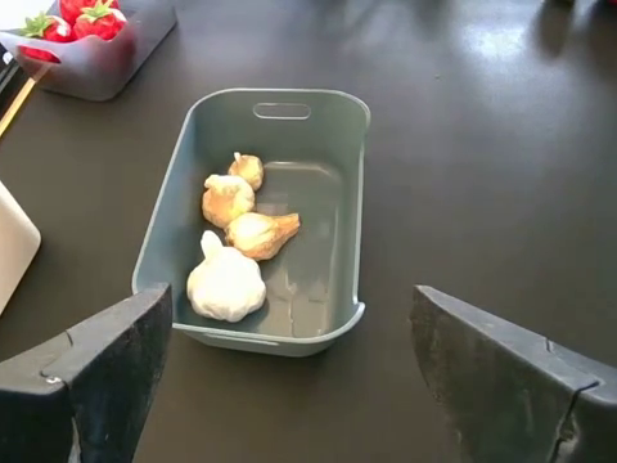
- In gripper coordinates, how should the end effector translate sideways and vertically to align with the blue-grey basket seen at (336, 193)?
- 6.5 cm right, then 3.5 cm down.
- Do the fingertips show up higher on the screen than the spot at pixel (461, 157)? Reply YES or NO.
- NO.
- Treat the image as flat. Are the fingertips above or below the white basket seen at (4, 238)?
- Below.
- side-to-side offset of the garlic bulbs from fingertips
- 2.8 cm left.
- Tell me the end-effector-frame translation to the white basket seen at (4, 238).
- 21.3 cm left, then 6.2 cm down, then 22.1 cm forward.
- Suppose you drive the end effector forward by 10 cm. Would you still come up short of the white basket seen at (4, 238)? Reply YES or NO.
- YES.
